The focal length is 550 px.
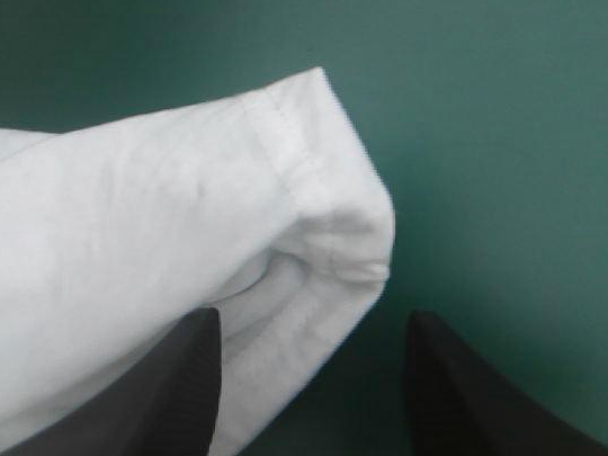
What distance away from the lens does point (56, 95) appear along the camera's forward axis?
153 mm

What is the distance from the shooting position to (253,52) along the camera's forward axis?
0.477ft

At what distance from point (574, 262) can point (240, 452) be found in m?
0.094

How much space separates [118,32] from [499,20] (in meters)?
0.100

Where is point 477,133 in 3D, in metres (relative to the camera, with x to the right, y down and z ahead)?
(0.043, -0.024, 0.137)

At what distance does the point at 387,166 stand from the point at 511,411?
0.073 m

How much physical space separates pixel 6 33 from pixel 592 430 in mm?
184

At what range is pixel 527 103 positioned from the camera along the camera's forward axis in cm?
13.6

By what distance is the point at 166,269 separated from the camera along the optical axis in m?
0.128

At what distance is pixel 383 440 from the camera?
14.2 cm

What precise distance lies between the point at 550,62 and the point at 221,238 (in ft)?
0.296

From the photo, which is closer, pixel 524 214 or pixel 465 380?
pixel 465 380

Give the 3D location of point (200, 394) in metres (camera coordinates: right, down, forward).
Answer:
(-0.019, 0.031, 0.105)

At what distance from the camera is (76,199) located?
0.132m

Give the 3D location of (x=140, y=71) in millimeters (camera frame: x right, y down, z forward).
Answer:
(-44, -42, 150)

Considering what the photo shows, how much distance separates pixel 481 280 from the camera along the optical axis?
138mm

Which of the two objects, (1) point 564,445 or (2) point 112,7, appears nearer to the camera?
(1) point 564,445

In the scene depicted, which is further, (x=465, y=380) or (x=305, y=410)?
(x=305, y=410)

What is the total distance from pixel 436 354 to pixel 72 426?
0.193ft

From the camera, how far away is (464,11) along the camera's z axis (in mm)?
138

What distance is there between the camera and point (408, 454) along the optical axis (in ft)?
0.463
